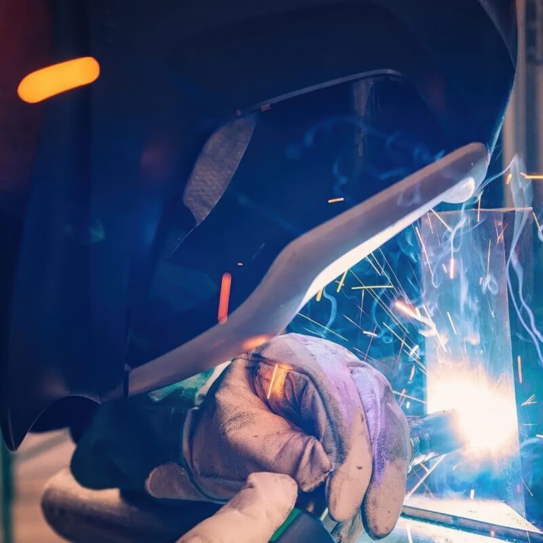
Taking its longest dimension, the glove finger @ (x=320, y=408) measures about 10.5 cm.
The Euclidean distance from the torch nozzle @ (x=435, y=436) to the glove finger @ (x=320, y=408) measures 11.4 cm.
